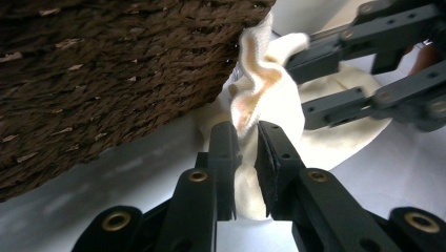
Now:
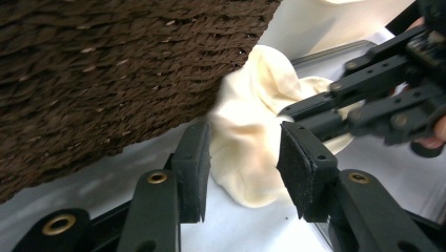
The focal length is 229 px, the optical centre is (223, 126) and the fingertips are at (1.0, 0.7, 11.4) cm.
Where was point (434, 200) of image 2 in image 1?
out of view
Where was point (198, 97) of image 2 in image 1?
[191, 87]
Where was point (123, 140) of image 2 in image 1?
[97, 145]
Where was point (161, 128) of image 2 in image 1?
[146, 127]
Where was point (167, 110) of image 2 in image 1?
[152, 105]
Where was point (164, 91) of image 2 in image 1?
[145, 83]
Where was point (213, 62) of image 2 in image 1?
[208, 42]
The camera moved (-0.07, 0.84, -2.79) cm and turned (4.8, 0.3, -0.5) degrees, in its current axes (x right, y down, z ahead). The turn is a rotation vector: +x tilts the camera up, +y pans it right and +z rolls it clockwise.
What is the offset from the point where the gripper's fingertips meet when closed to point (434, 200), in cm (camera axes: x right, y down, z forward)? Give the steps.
Match in image 1: out of view, so can't triangulate
Estimated depth: about 22.1 cm
Right of the camera: about 20.6 cm
Down from the camera: about 7.2 cm
Offset = (right, down, depth) - fingertips = (20.6, 7.2, 22.1) - (1.0, 0.7, 11.4) = (19.6, 6.5, 10.7) cm
Would the fingertips close on that exact spot? no
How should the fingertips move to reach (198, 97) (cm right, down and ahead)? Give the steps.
Match in image 1: (191, 87)
Lens distortion: small
With the camera's turn undone = (191, 87) rotated by (-4.8, -0.3, 0.5) degrees = (190, 106)
Parallax in y = 106 - 97 = 9 px, too small to triangulate
Estimated depth: about 14.2 cm
Right of the camera = (x - centre x) * depth / focal length = (198 - 223) * 14.2 / 229 = -1.6 cm
Down from the camera = (y - centre y) * depth / focal length = (97 - 126) * 14.2 / 229 = -1.8 cm
Offset = (right, down, depth) - fingertips = (-1.6, -1.8, 14.2) - (1.0, 0.7, 11.4) = (-2.6, -2.5, 2.8) cm
Would the fingertips close on that exact spot? no
